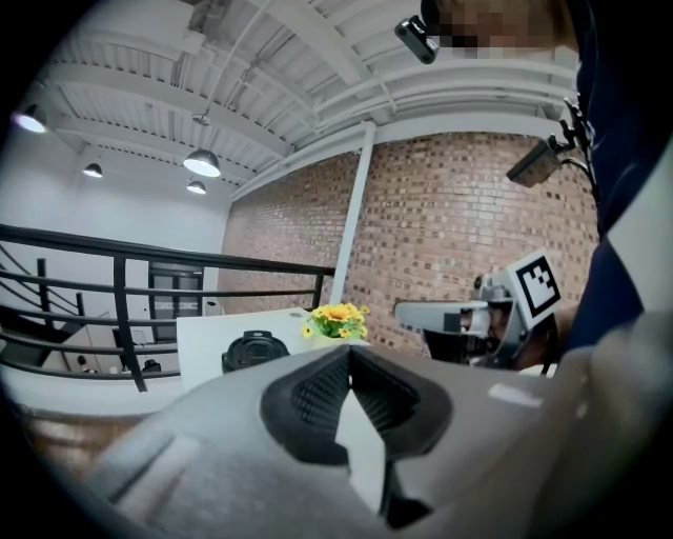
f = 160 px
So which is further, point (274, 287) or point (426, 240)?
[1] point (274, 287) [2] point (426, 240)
1
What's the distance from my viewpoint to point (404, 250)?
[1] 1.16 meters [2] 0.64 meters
1
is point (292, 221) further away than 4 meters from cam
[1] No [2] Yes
1
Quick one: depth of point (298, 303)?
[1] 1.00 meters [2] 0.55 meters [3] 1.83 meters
3
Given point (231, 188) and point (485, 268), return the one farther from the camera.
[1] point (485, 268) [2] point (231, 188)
2
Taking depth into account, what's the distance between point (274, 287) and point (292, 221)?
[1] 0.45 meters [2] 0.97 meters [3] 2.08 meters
2
